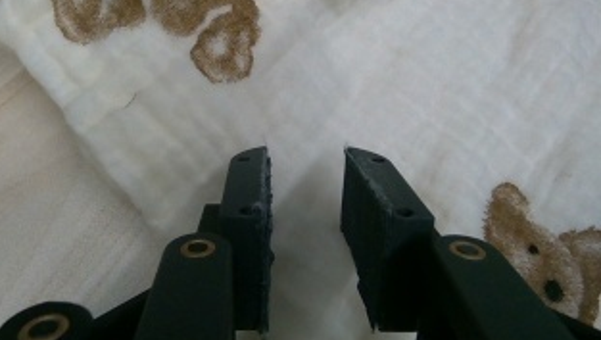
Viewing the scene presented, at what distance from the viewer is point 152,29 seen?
0.105 meters

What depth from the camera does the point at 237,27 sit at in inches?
4.45

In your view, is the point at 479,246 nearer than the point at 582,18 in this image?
Yes

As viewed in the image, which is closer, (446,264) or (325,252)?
(446,264)

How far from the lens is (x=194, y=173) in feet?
0.318

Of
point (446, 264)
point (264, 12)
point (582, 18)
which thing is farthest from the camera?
point (582, 18)

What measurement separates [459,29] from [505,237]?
6.9 cm

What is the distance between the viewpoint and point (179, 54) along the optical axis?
10.5 centimetres

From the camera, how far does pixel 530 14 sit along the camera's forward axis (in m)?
0.143

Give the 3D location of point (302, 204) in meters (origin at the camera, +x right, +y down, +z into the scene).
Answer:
(0.000, 0.008, 0.100)

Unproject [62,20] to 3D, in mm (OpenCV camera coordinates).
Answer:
(-61, -38, 101)

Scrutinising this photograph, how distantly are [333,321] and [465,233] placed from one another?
3.7 cm

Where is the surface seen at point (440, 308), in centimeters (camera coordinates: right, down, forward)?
(2.2, 2.2, 6.8)

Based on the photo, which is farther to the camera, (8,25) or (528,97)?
(528,97)

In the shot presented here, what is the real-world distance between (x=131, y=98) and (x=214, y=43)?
0.027 meters

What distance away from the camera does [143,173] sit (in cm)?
9.4

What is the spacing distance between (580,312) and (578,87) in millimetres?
67

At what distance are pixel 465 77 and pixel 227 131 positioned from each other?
0.236 ft

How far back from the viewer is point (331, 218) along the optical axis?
0.100 metres

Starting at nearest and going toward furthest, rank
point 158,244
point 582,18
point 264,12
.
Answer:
point 158,244 < point 264,12 < point 582,18

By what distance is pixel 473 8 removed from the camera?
0.462ft

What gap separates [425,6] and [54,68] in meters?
0.113

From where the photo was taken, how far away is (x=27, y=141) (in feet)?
0.369
